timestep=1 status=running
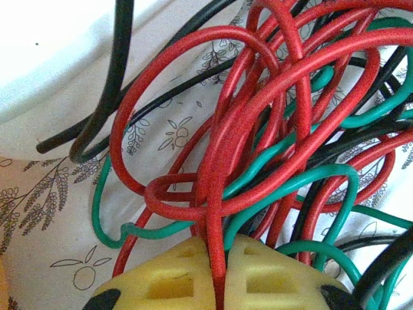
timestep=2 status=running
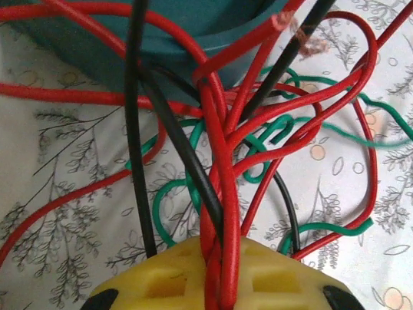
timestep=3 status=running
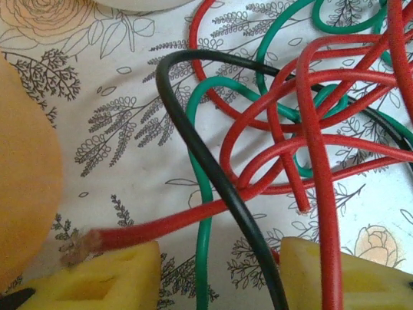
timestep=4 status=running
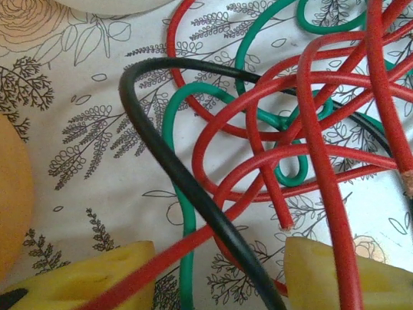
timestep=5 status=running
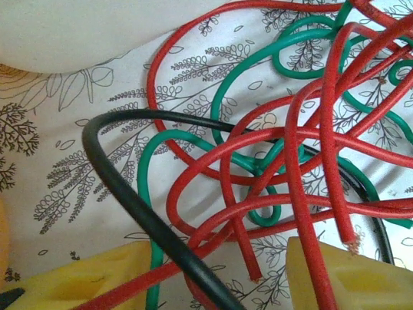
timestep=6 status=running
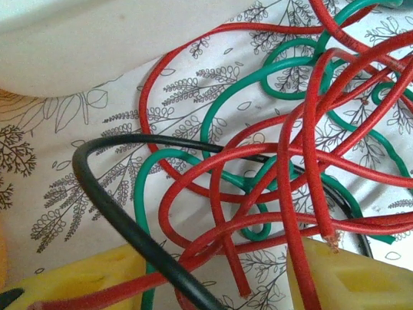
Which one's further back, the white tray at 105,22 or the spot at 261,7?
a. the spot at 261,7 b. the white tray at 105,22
a
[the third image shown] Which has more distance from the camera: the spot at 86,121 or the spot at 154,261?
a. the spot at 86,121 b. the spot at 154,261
a
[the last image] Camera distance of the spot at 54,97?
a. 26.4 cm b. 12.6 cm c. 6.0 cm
b
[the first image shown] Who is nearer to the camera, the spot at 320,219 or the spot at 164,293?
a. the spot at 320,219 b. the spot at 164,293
b
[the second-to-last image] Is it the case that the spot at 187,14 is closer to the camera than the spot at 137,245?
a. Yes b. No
b
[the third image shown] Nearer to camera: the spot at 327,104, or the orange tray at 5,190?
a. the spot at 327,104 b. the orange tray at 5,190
b
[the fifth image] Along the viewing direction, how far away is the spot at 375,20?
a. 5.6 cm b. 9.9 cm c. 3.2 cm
b
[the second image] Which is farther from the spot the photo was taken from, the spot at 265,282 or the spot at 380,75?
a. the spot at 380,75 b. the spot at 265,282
a
